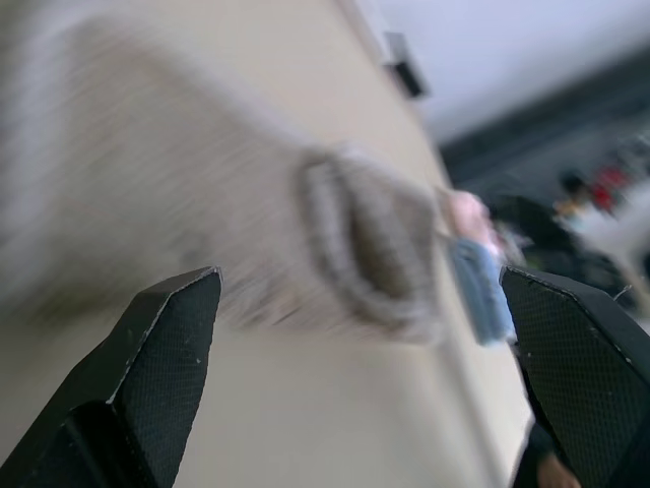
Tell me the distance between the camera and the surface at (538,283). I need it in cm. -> 8.5
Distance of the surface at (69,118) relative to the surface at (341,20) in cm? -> 54.3
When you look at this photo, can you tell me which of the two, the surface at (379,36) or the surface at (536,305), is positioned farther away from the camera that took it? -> surface at (379,36)
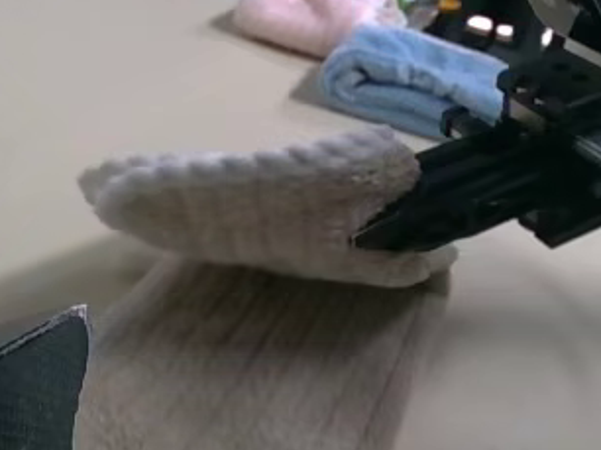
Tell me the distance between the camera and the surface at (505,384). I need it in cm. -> 30.1
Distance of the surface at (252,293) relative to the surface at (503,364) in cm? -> 10.6
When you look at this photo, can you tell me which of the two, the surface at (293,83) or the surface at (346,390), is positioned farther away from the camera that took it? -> surface at (293,83)
